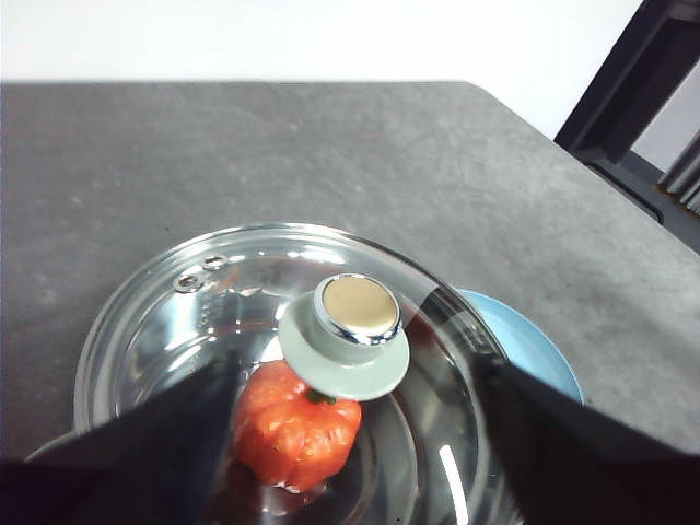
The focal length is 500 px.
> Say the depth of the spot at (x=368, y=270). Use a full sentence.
Seen from the camera, the spot at (x=368, y=270) lies at a depth of 14.2 inches.
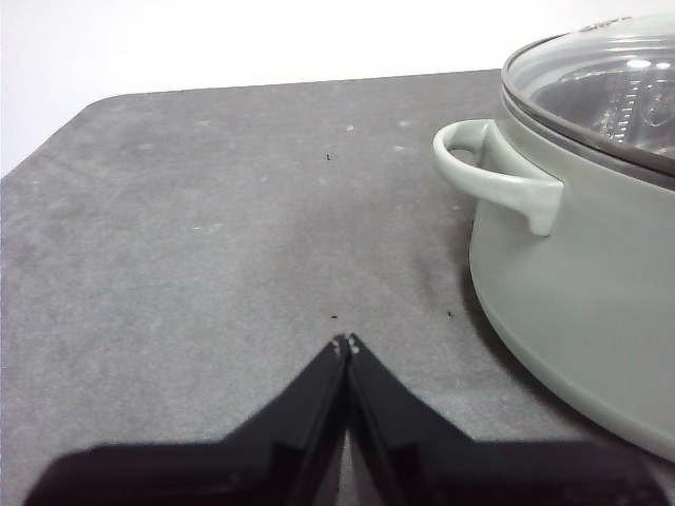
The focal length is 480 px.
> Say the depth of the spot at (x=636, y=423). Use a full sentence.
Seen from the camera, the spot at (x=636, y=423) lies at a depth of 8.1 inches.
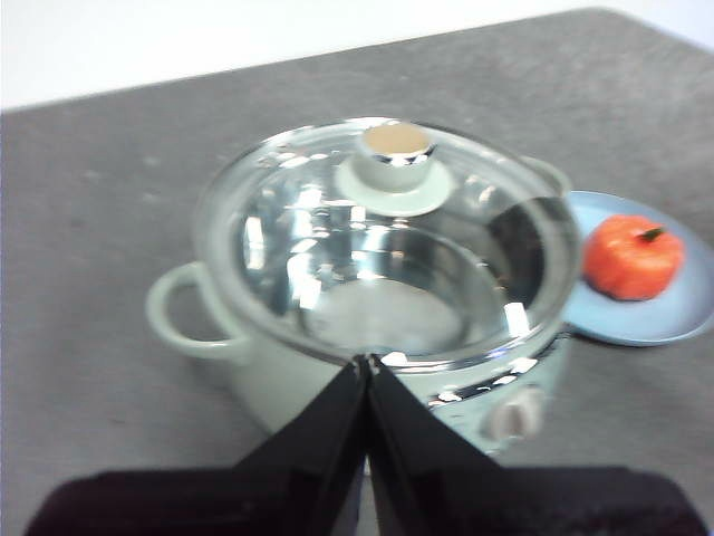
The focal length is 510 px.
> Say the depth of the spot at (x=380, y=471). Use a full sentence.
Seen from the camera, the spot at (x=380, y=471) lies at a depth of 4.0 inches.
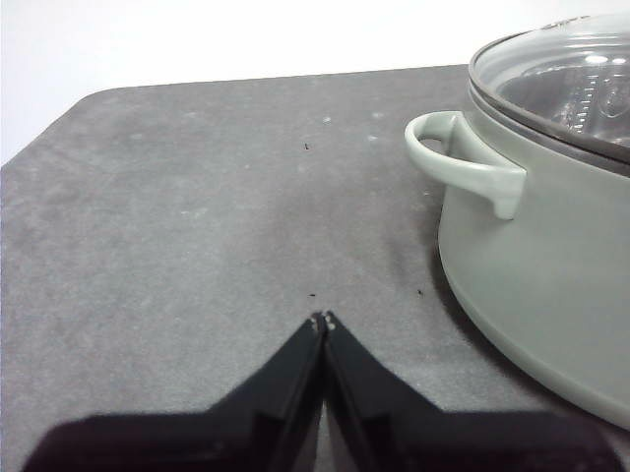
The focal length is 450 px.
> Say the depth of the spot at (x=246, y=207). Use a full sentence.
Seen from the camera, the spot at (x=246, y=207) lies at a depth of 16.3 inches.
